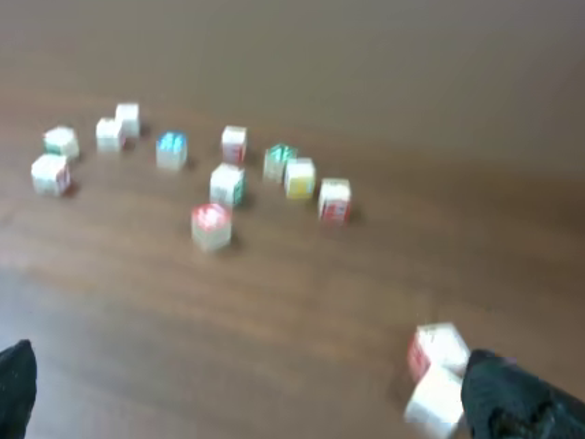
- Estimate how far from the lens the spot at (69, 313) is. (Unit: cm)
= 36.1
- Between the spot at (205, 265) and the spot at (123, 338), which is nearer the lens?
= spot at (123, 338)
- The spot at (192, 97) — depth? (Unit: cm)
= 67.7
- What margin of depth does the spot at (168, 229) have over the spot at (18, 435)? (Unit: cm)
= 37.5
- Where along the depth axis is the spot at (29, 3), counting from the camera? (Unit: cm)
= 63.7
